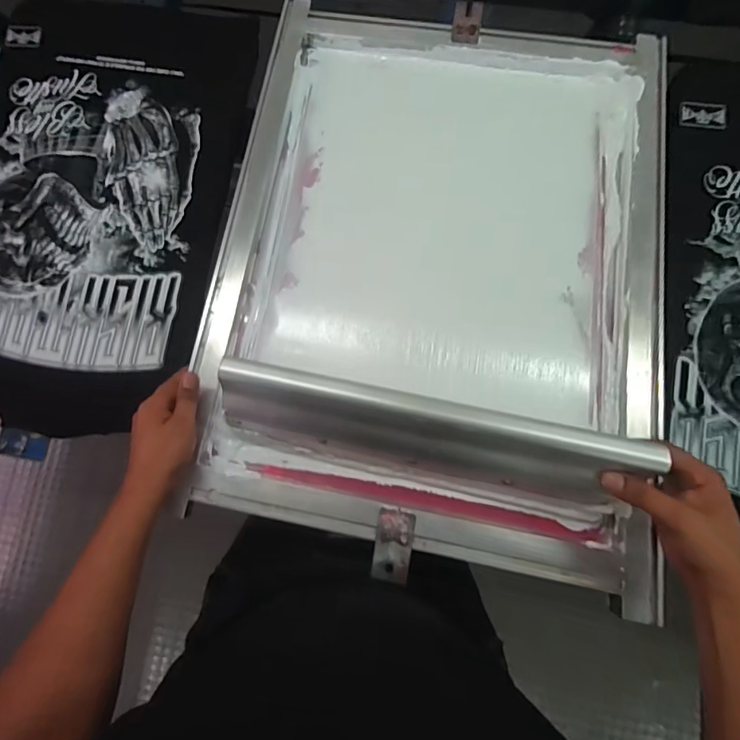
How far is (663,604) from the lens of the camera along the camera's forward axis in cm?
51.0

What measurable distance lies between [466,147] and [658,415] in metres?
0.419

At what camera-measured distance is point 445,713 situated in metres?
0.515

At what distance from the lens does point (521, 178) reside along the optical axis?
0.635 m

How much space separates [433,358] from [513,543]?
21.7 centimetres

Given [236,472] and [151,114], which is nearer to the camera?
[236,472]

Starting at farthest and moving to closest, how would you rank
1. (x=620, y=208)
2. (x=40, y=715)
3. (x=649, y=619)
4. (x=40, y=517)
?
(x=40, y=517) > (x=620, y=208) > (x=649, y=619) > (x=40, y=715)

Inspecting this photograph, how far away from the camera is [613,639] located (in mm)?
538

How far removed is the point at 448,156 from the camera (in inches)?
25.32

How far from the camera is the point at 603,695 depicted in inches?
20.95

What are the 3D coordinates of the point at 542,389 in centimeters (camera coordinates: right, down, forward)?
(20.0, 1.8, 56.9)

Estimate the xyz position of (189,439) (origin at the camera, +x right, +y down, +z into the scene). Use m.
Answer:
(-0.193, 0.071, 0.470)

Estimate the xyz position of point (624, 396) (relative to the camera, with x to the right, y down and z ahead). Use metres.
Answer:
(0.281, 0.025, 0.550)

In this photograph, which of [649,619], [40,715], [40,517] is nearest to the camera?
[40,715]

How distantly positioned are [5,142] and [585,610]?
3.243 feet

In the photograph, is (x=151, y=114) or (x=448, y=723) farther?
(x=151, y=114)

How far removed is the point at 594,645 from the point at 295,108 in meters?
0.747

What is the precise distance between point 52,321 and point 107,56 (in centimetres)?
41.4

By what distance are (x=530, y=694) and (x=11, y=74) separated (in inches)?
43.17

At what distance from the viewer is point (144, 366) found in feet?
1.956

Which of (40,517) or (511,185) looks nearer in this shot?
(511,185)

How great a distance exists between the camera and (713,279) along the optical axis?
0.627 metres

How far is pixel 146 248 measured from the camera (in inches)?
23.81
